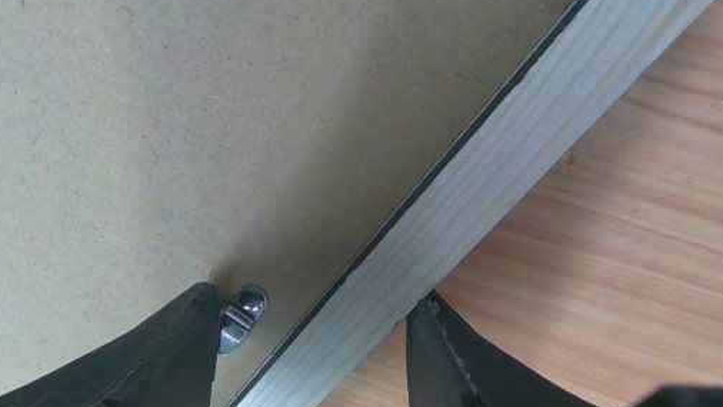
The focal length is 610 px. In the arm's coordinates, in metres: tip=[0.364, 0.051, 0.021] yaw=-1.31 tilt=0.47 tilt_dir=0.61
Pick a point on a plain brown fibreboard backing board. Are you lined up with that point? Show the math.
Plain brown fibreboard backing board: at (95, 99)
Where the gripper would land: (302, 301)
Offset right in the picture: about -0.045 m
Offset up in the picture: about 0.048 m
Picture right, in the arm's axes = (cos(yaw), sin(yaw)) = (cos(-1.31), sin(-1.31)) = (0.258, -0.966)
Picture up, in the arm's axes = (-sin(yaw), cos(yaw)) = (0.966, 0.258)
Move = offset right * picture right + offset up * picture up = -0.045 * (0.258, -0.966) + 0.048 * (0.966, 0.258) = (0.035, 0.056) m
New position = tip + move = (0.364, 0.051) + (0.035, 0.056) = (0.399, 0.107) m
Distance to move = sqrt(0.035^2 + 0.056^2) = 0.066 m
Lined up (within 0.02 m)? 0.066 >= 0.02, so no
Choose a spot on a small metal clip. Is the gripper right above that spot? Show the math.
Small metal clip: at (242, 313)
Where the gripper would land: (302, 301)
Offset right in the picture: about -0.016 m
Offset up in the picture: about -0.005 m
Picture right, in the arm's axes = (cos(yaw), sin(yaw)) = (cos(-1.31), sin(-1.31)) = (0.258, -0.966)
Picture up, in the arm's axes = (-sin(yaw), cos(yaw)) = (0.966, 0.258)
Move = offset right * picture right + offset up * picture up = -0.016 * (0.258, -0.966) + (-0.005) * (0.966, 0.258) = (-0.009, 0.014) m
New position = tip + move = (0.364, 0.051) + (-0.009, 0.014) = (0.355, 0.065) m
Distance to move = sqrt((-0.009)^2 + 0.014^2) = 0.017 m
Lined up (within 0.02 m)? 0.017 < 0.02, so yes
